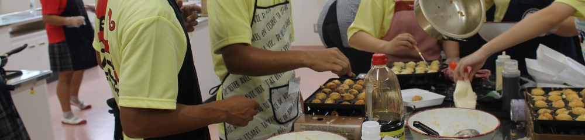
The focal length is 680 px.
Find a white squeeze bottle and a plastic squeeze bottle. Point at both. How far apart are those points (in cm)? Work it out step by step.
White squeeze bottle: at (500, 69), depth ≈ 261.0 cm
Plastic squeeze bottle: at (510, 83), depth ≈ 242.0 cm
Difference across the image ≈ 5.5 cm
Depth difference = 261.0 - 242.0 = 19.0 cm
Straight-line distance = √(difference across the image² + depth difference²) = √(5.5² + 19.0²) = 19.8 cm
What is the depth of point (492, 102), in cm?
248.9
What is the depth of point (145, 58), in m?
1.739
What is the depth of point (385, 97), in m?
2.081
